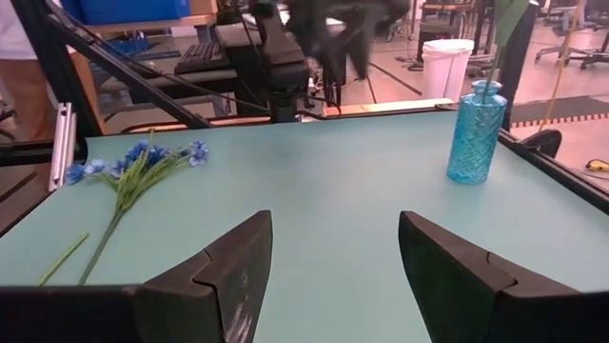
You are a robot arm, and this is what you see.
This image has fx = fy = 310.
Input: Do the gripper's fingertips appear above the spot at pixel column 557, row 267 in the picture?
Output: yes
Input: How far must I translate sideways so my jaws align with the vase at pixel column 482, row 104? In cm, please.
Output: right by 20.6 centimeters
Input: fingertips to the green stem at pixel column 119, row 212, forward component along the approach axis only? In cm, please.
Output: 26.8 centimeters
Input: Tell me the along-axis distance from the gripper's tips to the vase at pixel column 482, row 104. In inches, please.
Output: 11.5 inches
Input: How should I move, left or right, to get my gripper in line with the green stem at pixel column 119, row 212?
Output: left
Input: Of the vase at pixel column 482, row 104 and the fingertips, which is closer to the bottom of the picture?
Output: the fingertips
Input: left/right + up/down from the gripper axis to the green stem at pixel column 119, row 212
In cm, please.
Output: left by 26.4 centimeters and down by 13.8 centimeters
